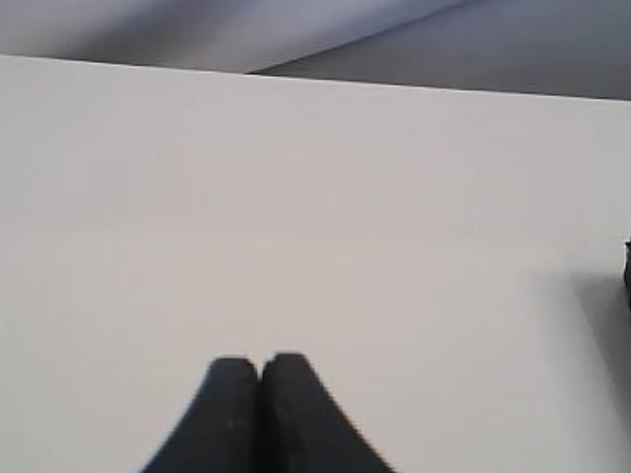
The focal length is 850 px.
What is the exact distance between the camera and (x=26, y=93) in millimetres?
640

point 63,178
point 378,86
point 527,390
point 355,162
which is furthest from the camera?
point 378,86

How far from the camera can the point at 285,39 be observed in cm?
94.8

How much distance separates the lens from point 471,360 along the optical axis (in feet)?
1.381

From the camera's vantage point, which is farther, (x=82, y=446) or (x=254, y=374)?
(x=82, y=446)

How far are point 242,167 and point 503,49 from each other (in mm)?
490

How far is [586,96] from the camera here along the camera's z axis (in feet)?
3.233

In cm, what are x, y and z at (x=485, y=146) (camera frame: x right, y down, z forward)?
(12.0, -6.3, 61.7)

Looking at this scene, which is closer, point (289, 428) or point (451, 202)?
point (289, 428)

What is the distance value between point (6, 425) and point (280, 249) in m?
0.186

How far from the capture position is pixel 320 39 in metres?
0.949

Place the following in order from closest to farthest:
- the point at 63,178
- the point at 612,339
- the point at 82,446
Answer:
the point at 82,446
the point at 612,339
the point at 63,178

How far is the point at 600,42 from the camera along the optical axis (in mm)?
949

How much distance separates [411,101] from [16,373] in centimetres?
39.2

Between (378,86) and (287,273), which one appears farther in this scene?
(378,86)

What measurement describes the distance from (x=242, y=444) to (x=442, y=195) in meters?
0.474

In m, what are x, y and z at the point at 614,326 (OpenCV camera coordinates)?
(0.152, 0.046, 0.453)

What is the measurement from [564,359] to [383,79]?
59.9 cm

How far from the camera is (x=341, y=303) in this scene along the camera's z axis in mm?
451

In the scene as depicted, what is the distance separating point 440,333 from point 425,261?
0.062 meters

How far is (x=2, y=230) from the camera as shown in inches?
19.03

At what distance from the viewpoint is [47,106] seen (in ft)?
2.043

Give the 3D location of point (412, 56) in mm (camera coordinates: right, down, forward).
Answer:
(108, -200, 961)
